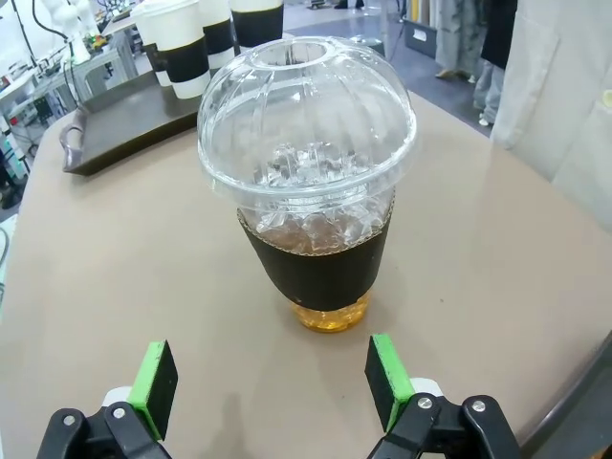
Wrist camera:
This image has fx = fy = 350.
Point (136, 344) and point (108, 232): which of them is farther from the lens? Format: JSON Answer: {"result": "point (108, 232)"}
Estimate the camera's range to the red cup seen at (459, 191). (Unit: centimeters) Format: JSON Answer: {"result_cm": null}
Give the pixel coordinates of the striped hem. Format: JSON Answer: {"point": null}
